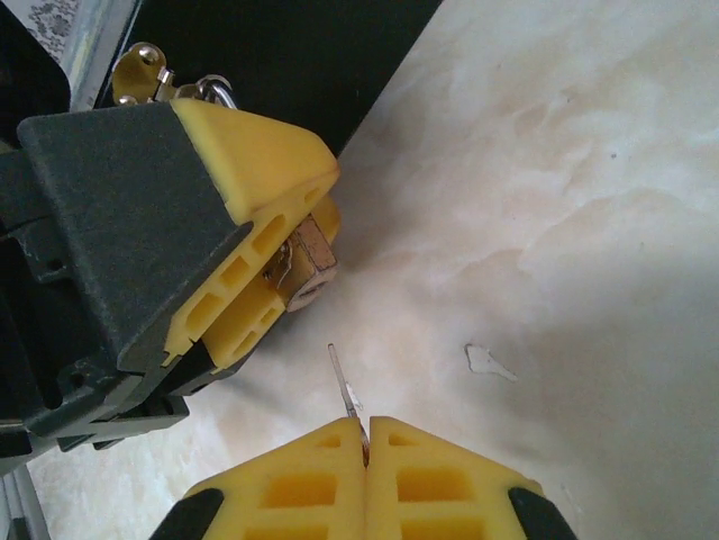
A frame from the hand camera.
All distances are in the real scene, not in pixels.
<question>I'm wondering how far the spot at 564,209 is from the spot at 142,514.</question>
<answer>Approximately 0.273 m.</answer>
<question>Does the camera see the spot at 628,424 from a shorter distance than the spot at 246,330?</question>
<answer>Yes.</answer>
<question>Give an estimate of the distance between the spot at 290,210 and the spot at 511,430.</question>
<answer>Approximately 0.075 m.</answer>
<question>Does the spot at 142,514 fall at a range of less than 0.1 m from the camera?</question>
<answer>No.</answer>
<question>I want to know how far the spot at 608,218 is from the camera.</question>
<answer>Approximately 0.101 m.</answer>
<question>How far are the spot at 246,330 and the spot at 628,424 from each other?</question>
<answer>Approximately 0.098 m.</answer>
